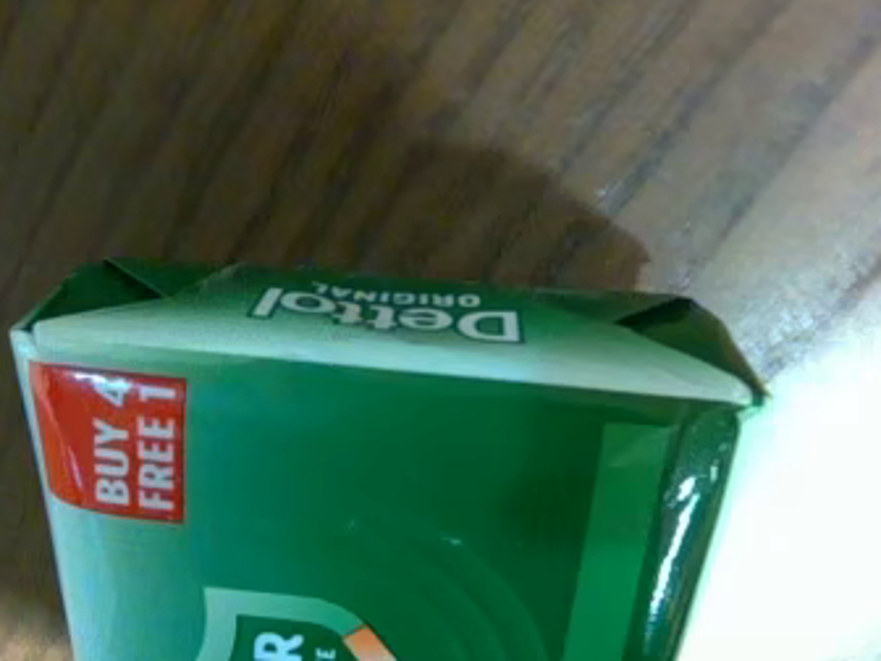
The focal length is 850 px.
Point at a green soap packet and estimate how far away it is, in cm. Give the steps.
Pixel: (386, 470)
Edges: (61, 583), (696, 583)
Apparent span = 696 - 61 = 635 px
Actual span ≈ 4.7 cm
Distance from the camera = focal length · actual span / apparent span = 850 · 4.7 / 635 = 6.3 cm
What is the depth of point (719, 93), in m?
0.07
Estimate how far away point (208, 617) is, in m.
0.07
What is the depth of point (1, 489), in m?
0.10
